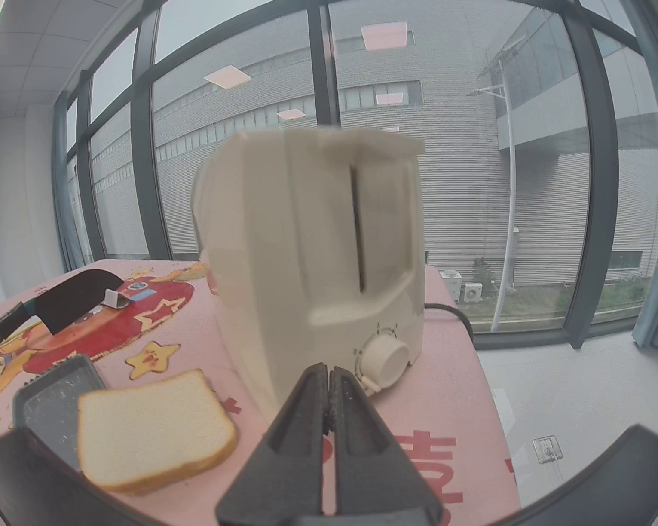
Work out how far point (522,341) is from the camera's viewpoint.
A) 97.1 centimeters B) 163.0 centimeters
A) 97.1 centimeters
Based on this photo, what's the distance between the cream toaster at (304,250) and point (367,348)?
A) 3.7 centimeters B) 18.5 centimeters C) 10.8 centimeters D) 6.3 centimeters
D) 6.3 centimeters
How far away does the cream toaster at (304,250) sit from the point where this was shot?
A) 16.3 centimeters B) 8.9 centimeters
B) 8.9 centimeters
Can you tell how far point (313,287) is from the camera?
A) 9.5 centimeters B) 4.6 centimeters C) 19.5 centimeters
A) 9.5 centimeters
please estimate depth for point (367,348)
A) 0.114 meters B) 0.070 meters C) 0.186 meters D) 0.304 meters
A) 0.114 meters
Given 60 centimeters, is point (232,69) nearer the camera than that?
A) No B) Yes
A) No
